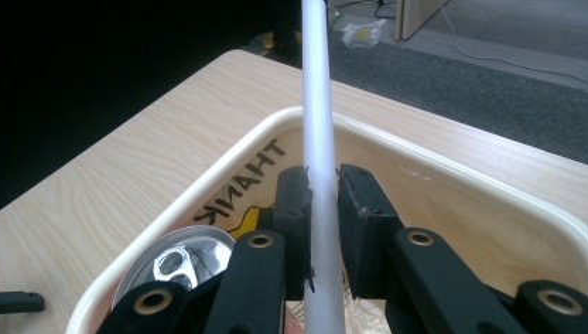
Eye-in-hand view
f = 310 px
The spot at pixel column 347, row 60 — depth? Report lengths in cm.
166.3 centimeters
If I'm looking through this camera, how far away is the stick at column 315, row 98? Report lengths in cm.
11.7 centimeters
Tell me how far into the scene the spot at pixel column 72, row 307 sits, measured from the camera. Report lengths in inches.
11.3 inches
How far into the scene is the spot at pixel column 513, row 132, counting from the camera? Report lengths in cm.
118.2 centimeters
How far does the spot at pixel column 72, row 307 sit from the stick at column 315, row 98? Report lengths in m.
0.318 meters
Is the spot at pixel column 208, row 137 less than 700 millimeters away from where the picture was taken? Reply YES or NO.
YES
